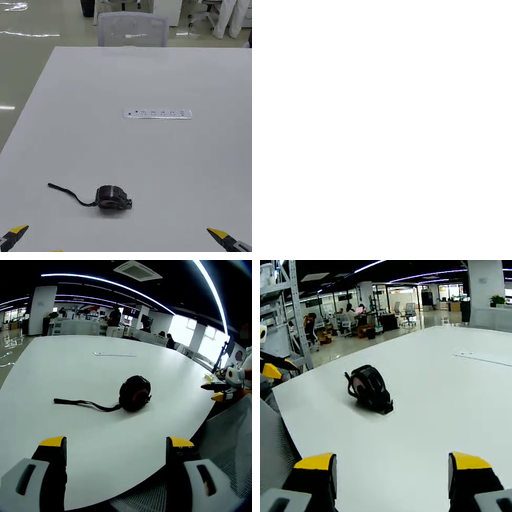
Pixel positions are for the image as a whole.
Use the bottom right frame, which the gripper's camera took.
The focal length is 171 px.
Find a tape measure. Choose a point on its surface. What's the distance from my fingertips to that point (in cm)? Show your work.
Where the fingertips would meet: pixel (398, 452), depth ≈ 12.5 cm
Tape measure: pixel (370, 388), depth ≈ 33.4 cm
Forward = object depth − fingertip depth = 33.4 − 12.5 = 20.9 cm
Right of the fingertips ≈ -5.0 cm
Down from the fingertips ≈ -3.5 cm
Distance = √(forward² + right² + down²) = √(20.9² + (-5.0)² + (-3.5)²) = 21.8 cm
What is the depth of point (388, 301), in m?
5.08
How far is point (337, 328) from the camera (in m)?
5.12
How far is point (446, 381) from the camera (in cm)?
42.9
